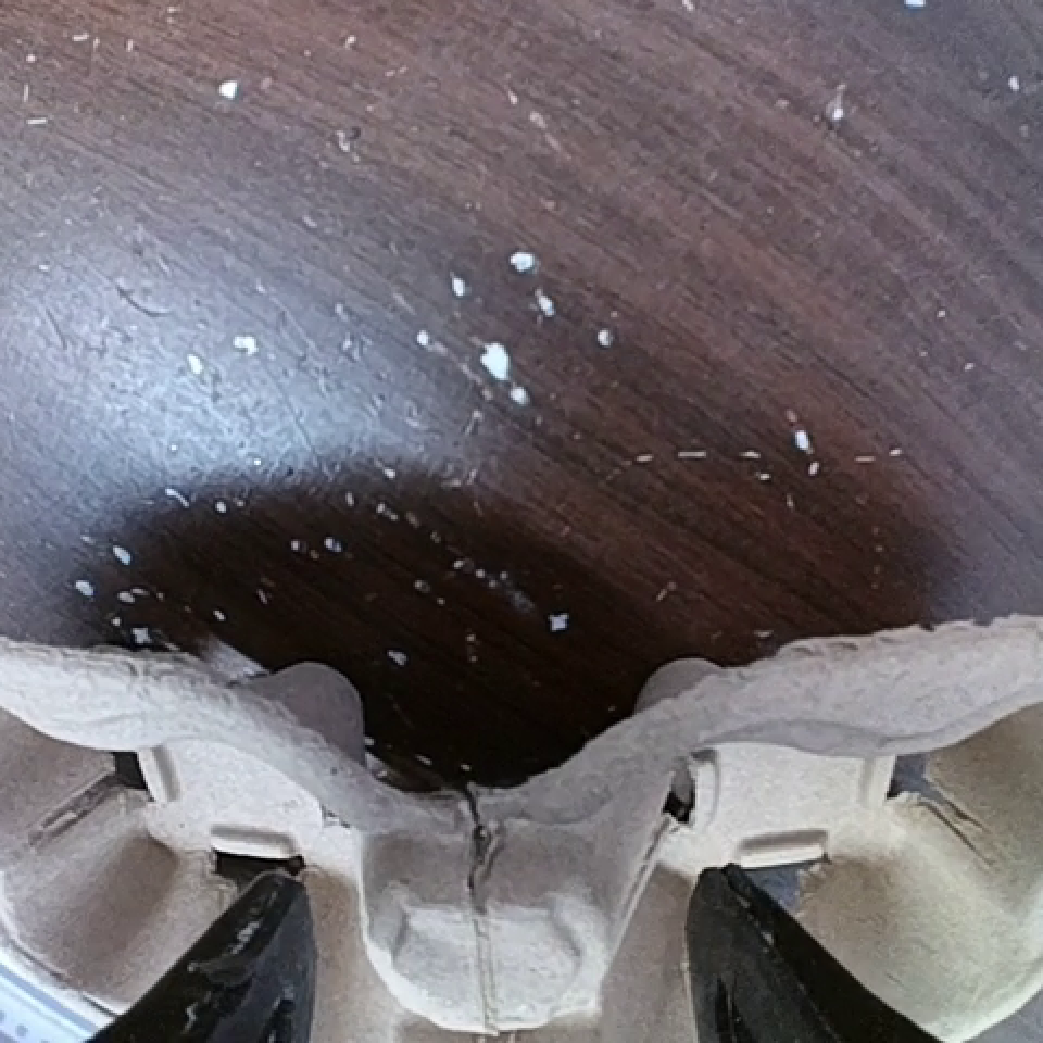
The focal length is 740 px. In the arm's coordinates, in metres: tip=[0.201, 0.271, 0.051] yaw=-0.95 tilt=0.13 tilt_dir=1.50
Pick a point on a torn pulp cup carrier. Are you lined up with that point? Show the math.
Torn pulp cup carrier: at (935, 922)
Going straight down, the gripper lands at: (521, 739)
Offset right in the image ≈ 0.081 m
Offset up in the image ≈ -0.028 m
Image right, in the arm's axes = (cos(yaw), sin(yaw)) = (cos(-0.95), sin(-0.95)) = (0.582, -0.813)
Image up, in the arm's axes = (-sin(yaw), cos(yaw)) = (0.813, 0.582)
Move = offset right × image right + offset up × image up = 0.081 × (0.582, -0.813) + (-0.028) × (0.813, 0.582) = (0.024, -0.082) m
New position = tip + move = (0.201, 0.271) + (0.024, -0.082) = (0.225, 0.189) m
Length of the move = √(0.024² + (-0.082)²) = 0.085 m
Lined up (within 0.02 m)? 0.085 ≥ 0.02, so no
